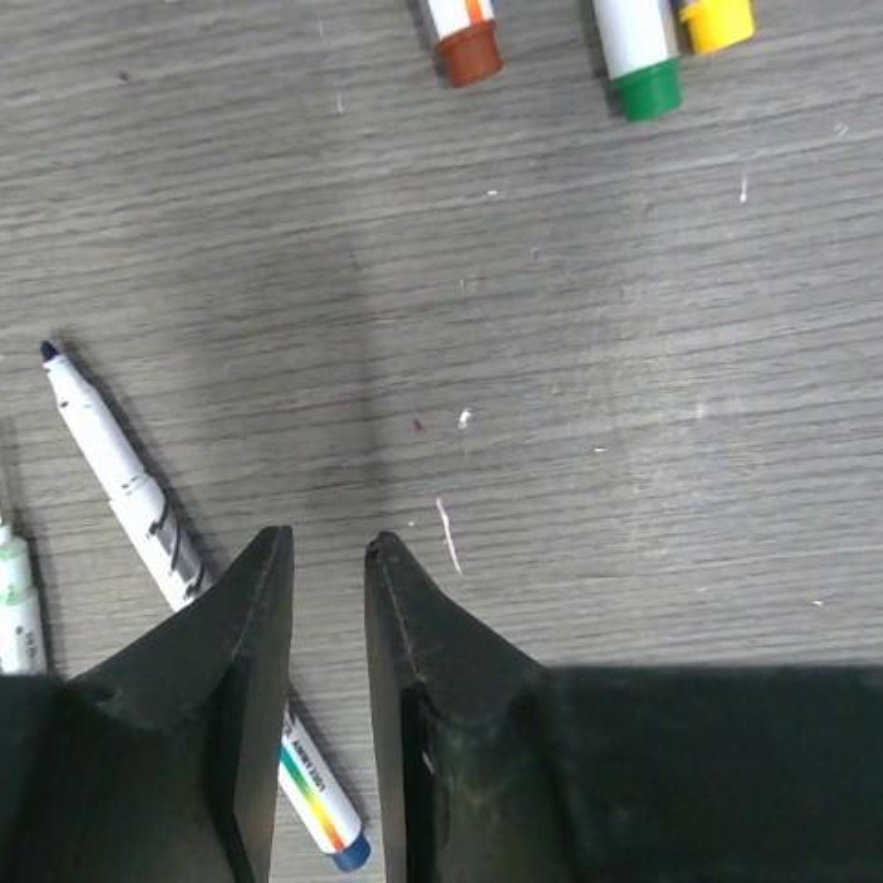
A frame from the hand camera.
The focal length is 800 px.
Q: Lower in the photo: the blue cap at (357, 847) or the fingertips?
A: The blue cap at (357, 847)
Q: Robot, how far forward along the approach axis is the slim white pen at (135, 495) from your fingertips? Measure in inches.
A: 0.5 inches
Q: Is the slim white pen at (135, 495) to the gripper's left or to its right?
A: Left
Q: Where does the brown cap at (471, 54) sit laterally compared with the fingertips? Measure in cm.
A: 2.4 centimetres to the right
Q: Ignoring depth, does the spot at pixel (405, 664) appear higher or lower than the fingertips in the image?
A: Lower
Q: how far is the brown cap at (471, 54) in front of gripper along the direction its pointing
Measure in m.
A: 0.048 metres
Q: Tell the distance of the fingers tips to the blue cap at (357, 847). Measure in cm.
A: 7.8 centimetres
